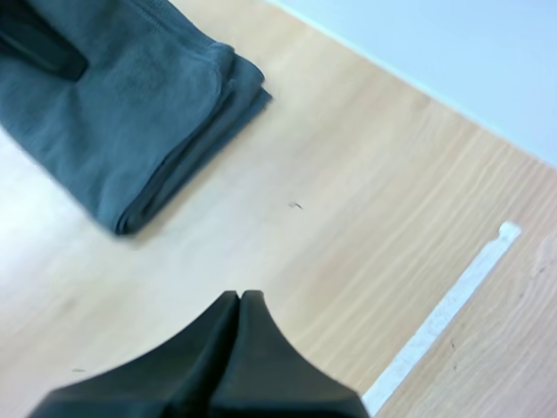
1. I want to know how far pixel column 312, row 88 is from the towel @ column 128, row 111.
16.5 centimetres
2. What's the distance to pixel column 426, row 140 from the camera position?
27.4 centimetres
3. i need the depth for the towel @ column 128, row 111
30.6 centimetres
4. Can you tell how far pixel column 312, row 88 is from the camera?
30.6 centimetres
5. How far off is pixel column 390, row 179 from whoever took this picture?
26.7 centimetres
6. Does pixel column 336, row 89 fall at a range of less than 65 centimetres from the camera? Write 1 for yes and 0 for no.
1
